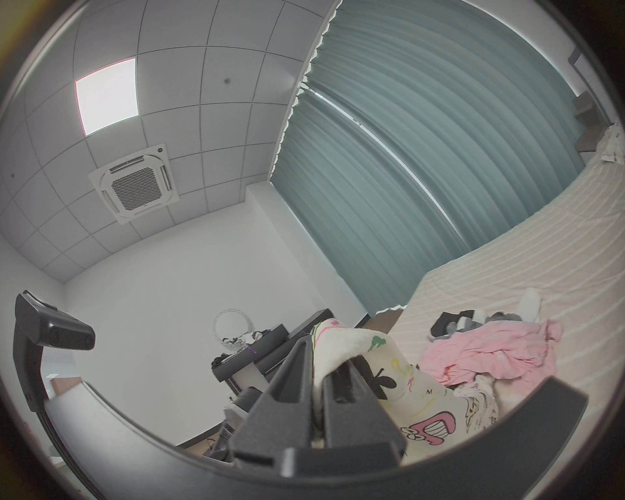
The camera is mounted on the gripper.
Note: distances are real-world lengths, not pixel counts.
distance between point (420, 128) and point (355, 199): 96 cm
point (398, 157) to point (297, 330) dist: 223 cm
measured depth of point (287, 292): 252 cm
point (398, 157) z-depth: 126 cm
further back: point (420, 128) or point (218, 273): Point (218, 273)
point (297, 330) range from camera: 206 cm
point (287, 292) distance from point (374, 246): 144 cm
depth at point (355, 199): 179 cm
